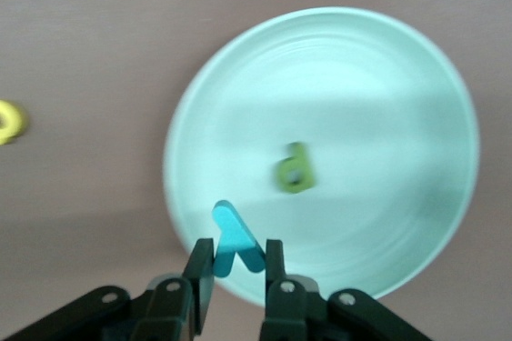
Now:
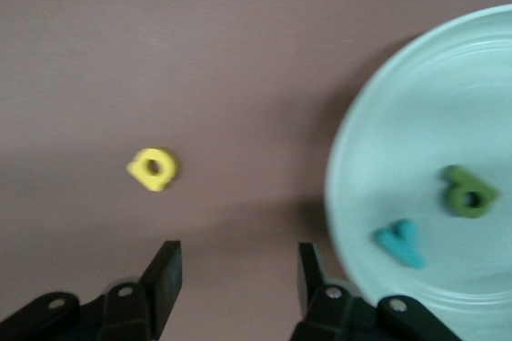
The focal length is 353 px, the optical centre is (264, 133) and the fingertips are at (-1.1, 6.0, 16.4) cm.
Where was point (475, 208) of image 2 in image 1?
[297, 185]
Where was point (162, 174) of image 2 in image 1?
[5, 129]
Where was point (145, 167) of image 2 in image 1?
out of view
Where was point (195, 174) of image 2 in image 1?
[42, 130]
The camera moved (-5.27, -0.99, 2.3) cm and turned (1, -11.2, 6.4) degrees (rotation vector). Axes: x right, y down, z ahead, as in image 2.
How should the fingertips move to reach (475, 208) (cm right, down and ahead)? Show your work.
Match in image 1: (297, 185)
Lens distortion: small
With the camera's turn undone = (297, 185) rotated by (-1, 11.2, -6.4) degrees = (375, 185)
Parallax in x = 375 − 475 = -100 px
Pixels from centre = 375 − 264 = 111 px
Depth = (focal length × move right − pixels from centre × move ahead) / parallax = (353 × (-5.27) − 111 × 2.3) / (-100) = (-1860.31 − 255.3) / (-100) = -2115.61 / (-100) = 21.2 cm
Right of the camera ≈ 12.8 cm
Down from the camera ≈ 4.6 cm
Offset = (right, down, depth) − fingertips = (12.8, 4.6, 21.2) − (-1.1, 6.0, 16.4) = (13.9, -1.4, 4.8) cm
If I closed now, would that point be between the fingertips? no
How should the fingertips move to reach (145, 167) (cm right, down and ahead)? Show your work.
Match in image 1: out of view, so can't triangulate
Estimated depth ≈ 22.4 cm
Right of the camera = (x − centre x) × depth / focal length = (145 − 264) × 22.4 / 353 = -7.6 cm
Down from the camera = (y − centre y) × depth / focal length = (167 − 133) × 22.4 / 353 = 2.2 cm
Offset = (right, down, depth) − fingertips = (-7.6, 2.2, 22.4) − (-1.1, 6.0, 16.4) = (-6.5, -3.8, 6.0) cm
If I closed now, would that point be between the fingertips? no
